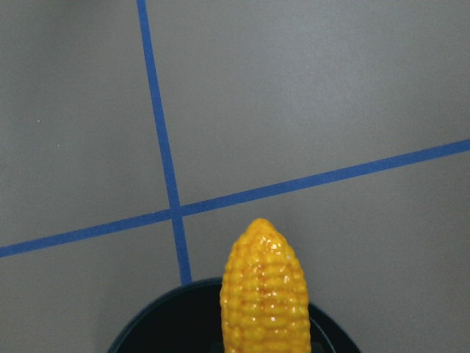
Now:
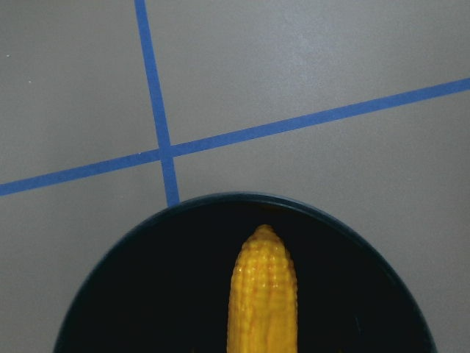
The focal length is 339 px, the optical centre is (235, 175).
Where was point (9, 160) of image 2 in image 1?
[43, 217]
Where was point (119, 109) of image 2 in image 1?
[135, 171]
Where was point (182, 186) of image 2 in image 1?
[190, 244]
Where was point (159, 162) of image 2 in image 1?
[170, 221]
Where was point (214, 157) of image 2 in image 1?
[219, 216]
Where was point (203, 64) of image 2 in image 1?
[209, 128]
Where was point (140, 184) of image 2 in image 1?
[154, 241]
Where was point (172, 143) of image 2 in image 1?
[181, 204]
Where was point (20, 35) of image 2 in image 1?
[49, 100]
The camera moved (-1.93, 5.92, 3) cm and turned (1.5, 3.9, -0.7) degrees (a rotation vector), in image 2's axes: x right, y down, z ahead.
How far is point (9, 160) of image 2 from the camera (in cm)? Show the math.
Same point in image 1: (43, 217)
Lens distortion: small
With the camera's turn undone = (43, 217) rotated by (-1.5, -3.9, 0.7) degrees = (10, 225)
Shift in y = 225 - 160 = 65 px
Pixels from centre = 225 - 175 = 50 px
Depth = (focal length * move down - pixels from centre * move ahead) / shift = (339 * 5.92 - 50 * 3) / 65 = (2006.88 - 150) / 65 = 1856.88 / 65 = 28.6 cm
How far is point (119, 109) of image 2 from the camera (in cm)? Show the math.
Same point in image 1: (135, 171)
Lens distortion: small
With the camera's turn undone = (135, 171) rotated by (-1.5, -3.9, 0.7) degrees = (109, 178)
Shift in y = 178 - 109 = 69 px
Pixels from centre = 178 - 175 = 3 px
Depth = (focal length * move down - pixels from centre * move ahead) / shift = (339 * 5.92 - 3 * 3) / 69 = (2006.88 - 9) / 69 = 1997.88 / 69 = 29.0 cm
